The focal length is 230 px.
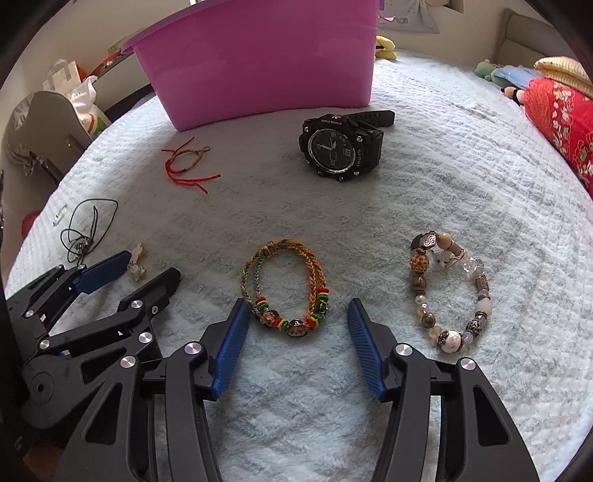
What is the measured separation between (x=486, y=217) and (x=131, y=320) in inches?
9.57

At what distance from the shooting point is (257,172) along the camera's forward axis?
18.7cm

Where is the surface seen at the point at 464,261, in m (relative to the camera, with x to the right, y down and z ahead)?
(0.106, 0.005, 0.117)

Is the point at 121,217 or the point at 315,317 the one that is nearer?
the point at 315,317

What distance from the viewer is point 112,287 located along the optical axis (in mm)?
137

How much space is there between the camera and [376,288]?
11.8 centimetres

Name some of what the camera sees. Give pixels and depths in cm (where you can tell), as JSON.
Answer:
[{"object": "pink tub", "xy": [259, 59], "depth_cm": 19.6}, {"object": "braided bracelet", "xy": [285, 293]}]

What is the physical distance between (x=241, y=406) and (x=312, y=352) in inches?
1.79

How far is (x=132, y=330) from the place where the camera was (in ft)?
0.289

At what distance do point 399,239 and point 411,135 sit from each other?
0.151 meters

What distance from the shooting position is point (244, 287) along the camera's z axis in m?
0.124

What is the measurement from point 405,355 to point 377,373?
1.2 centimetres

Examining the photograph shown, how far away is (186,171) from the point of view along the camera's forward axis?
0.208 meters

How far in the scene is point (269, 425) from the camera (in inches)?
3.31

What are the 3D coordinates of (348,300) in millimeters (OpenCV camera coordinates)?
(27, 25, 116)

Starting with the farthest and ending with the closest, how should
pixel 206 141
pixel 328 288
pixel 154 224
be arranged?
pixel 206 141 > pixel 154 224 > pixel 328 288

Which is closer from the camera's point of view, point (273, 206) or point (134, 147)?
point (273, 206)

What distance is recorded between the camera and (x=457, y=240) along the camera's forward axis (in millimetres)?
127
